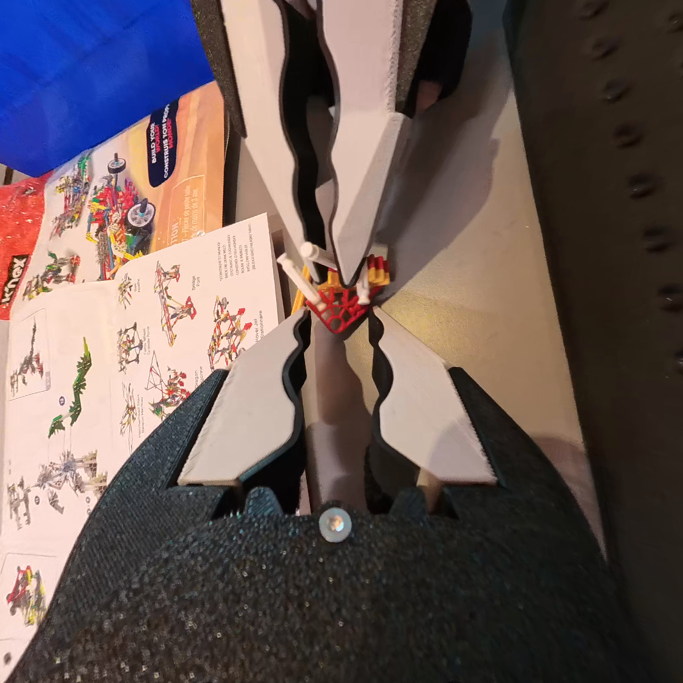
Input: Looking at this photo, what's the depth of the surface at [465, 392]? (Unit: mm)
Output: 85 mm
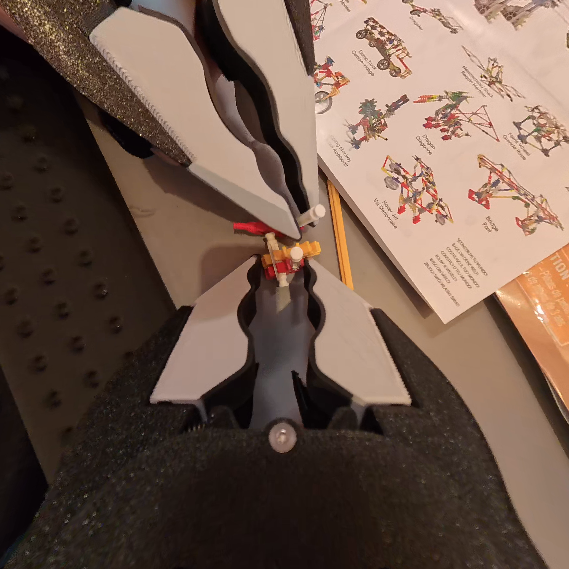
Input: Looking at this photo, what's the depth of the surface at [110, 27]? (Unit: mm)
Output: 70 mm
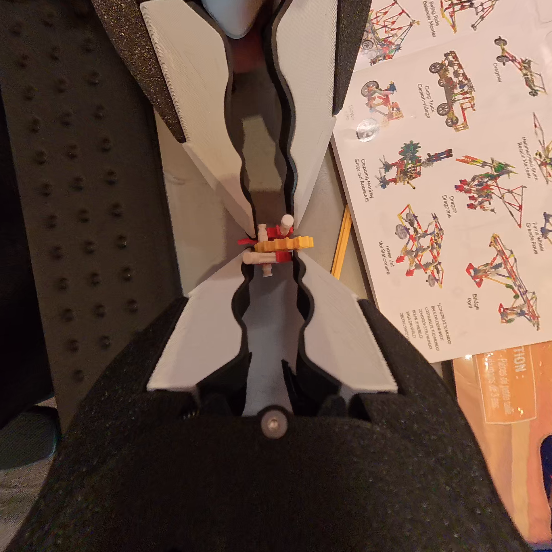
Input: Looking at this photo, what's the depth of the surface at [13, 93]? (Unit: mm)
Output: 155 mm
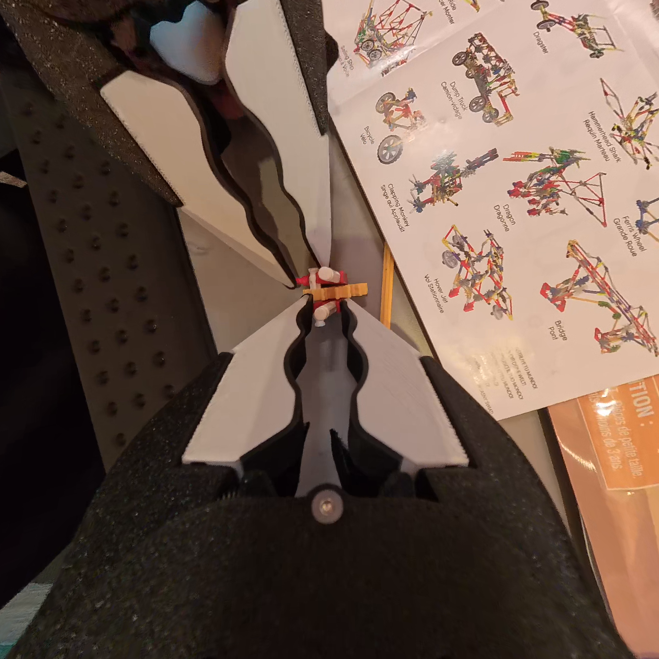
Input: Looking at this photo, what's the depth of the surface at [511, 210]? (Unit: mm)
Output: 134 mm
